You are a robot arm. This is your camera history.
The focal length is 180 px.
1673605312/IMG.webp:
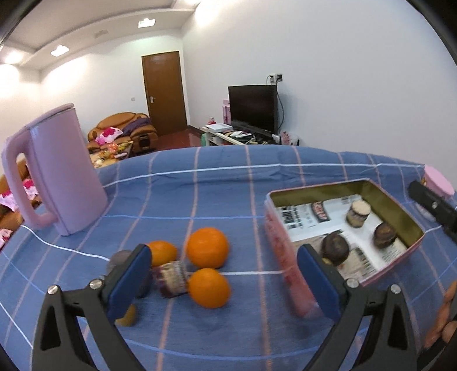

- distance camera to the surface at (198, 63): 277.4cm
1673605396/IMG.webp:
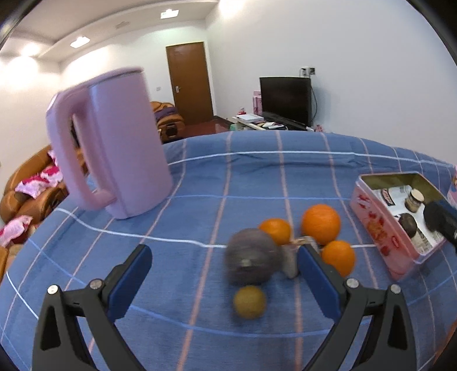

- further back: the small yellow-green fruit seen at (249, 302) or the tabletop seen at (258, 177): The tabletop
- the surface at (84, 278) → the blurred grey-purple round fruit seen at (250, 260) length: 20.8cm
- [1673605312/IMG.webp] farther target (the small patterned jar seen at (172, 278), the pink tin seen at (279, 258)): The pink tin
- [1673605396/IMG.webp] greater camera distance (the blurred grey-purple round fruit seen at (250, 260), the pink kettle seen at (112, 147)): The pink kettle
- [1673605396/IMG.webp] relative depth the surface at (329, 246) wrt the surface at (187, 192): -14.8cm
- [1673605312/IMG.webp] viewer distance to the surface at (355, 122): 91.8cm
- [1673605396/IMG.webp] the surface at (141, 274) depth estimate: 8.6cm
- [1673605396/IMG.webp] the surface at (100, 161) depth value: 19.1cm
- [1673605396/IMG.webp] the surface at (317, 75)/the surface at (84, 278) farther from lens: The surface at (317, 75)
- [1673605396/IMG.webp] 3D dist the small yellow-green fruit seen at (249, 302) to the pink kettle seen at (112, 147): 23.2cm
